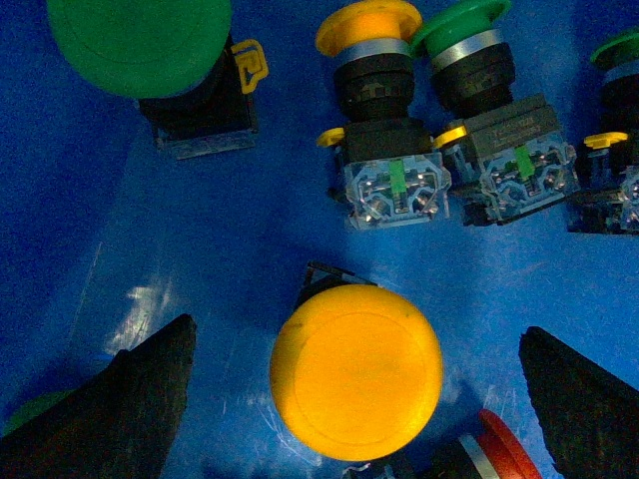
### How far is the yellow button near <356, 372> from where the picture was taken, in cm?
Roughly 8.2cm

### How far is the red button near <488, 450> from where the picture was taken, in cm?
Roughly 13.9cm

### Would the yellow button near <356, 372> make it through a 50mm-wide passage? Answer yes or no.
Yes

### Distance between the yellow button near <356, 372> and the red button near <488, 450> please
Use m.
Roughly 0.091m

